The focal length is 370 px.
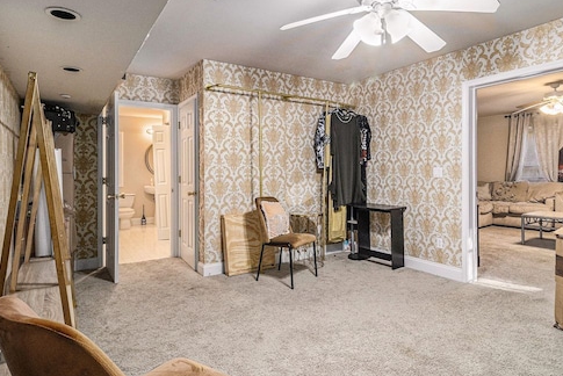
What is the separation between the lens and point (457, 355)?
2.26 meters

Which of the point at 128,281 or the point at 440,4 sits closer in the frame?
the point at 440,4

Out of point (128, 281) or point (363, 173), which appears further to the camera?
point (363, 173)

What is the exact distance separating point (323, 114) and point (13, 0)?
3.66 metres

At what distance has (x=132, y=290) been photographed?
3.75 meters

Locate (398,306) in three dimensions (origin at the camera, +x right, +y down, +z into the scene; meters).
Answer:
(1.00, 1.00, 3.11)

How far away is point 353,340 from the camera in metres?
2.53

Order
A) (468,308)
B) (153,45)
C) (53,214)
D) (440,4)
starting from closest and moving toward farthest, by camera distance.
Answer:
(53,214), (440,4), (468,308), (153,45)

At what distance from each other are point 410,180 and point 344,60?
1.61 meters

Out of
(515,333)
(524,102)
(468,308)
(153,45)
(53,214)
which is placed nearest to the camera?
(53,214)

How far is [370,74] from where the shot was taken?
477cm

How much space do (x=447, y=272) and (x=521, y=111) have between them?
18.6 ft

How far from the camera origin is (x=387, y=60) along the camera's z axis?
4137 mm

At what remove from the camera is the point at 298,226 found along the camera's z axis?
15.6 feet

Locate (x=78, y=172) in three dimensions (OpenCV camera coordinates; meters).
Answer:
(-2.50, -0.20, 4.78)

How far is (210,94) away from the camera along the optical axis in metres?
4.22

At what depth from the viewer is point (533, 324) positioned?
267 centimetres

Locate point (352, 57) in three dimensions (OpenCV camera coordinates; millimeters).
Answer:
(785, -1439, 3999)

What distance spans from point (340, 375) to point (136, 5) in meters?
2.16

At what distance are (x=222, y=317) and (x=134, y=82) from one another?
10.5ft

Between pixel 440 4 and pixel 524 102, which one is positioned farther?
pixel 524 102

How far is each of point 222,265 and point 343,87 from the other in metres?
2.91

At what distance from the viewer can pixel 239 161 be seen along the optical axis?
174 inches
